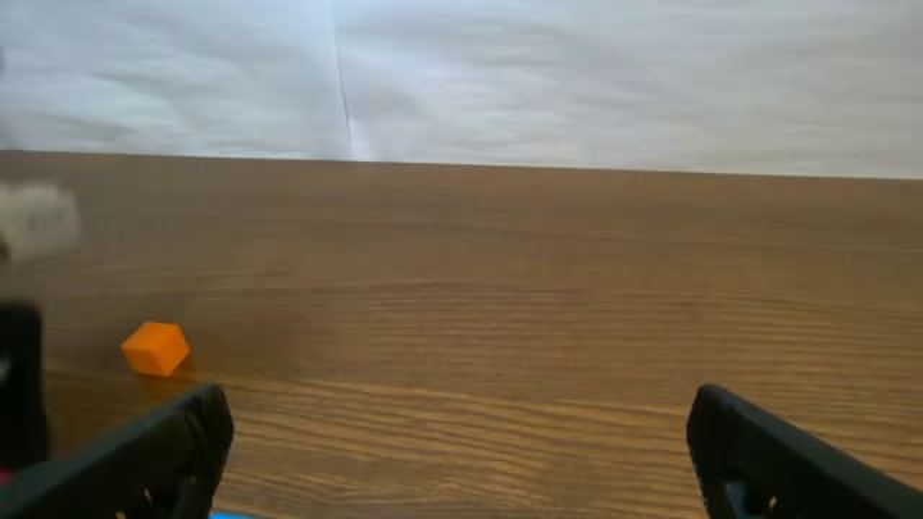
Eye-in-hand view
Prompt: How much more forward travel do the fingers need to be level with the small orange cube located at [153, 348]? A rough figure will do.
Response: Around 0.18 meters forward.

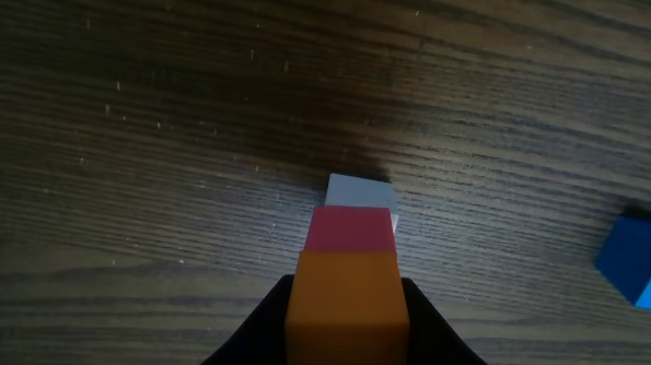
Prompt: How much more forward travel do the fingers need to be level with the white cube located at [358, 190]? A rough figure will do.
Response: Around 0.05 meters forward.

